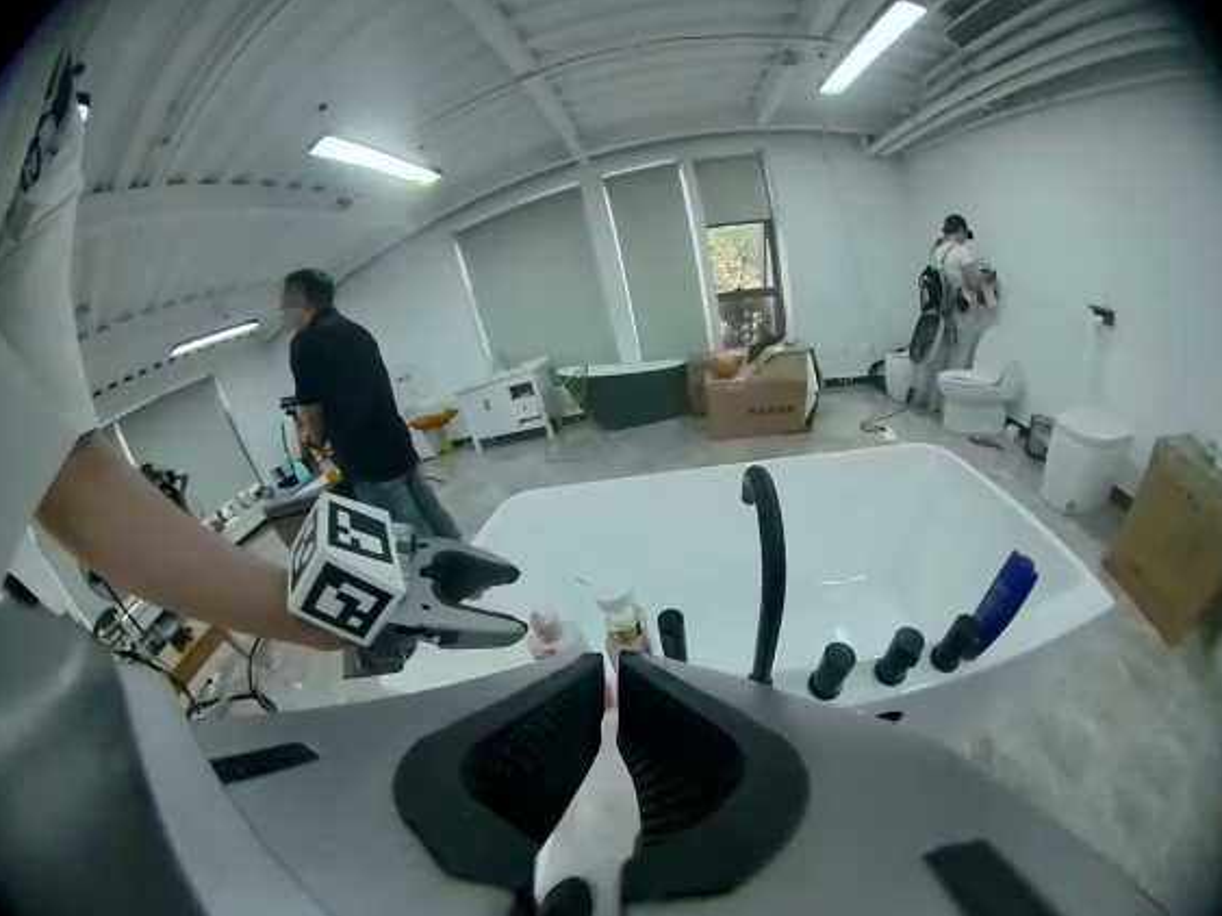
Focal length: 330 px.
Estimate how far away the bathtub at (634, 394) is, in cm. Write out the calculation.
Real span ≈ 98.2 cm
Edges: (584, 398), (686, 391)
Apparent span = √((686 − 584)² + (398 − 391)²) = 102 px
Distance = focal length × real span ÷ apparent span = 330 × 98.2 ÷ 102 = 317.7 cm
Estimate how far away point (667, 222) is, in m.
2.81
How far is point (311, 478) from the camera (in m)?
1.54
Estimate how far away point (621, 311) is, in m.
3.27
